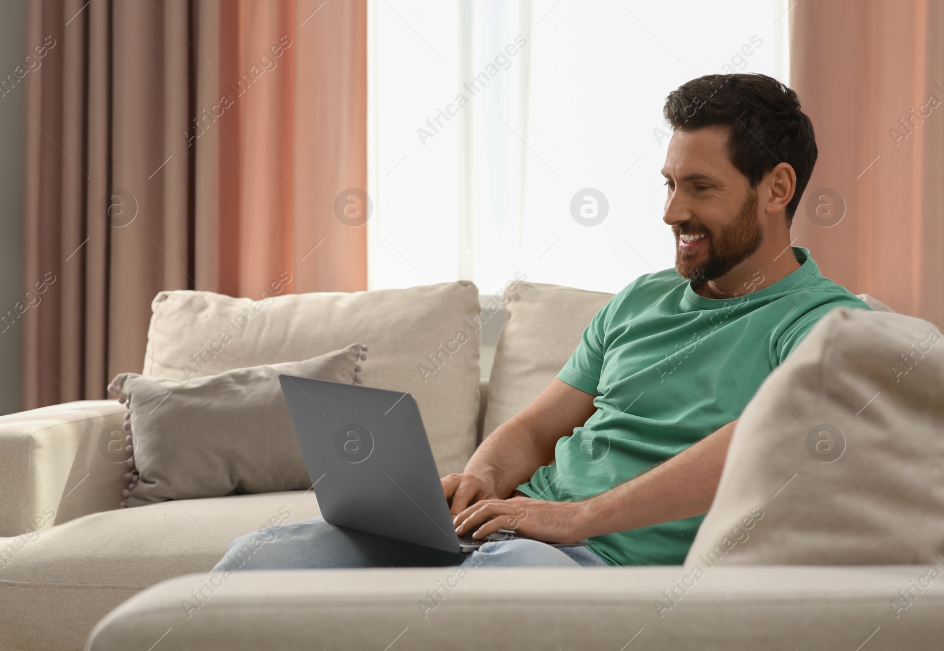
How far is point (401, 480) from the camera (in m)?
2.28
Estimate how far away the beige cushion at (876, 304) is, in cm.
277.9
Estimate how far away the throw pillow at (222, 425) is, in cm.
282.4
